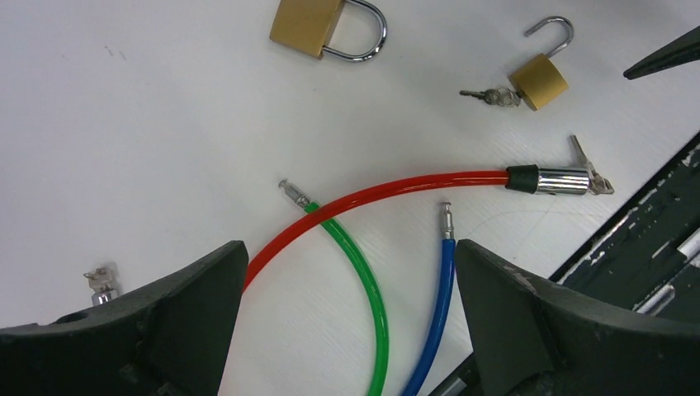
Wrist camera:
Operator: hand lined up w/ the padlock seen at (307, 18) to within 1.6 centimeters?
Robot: No
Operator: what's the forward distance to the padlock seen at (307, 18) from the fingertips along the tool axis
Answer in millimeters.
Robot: 239 millimeters
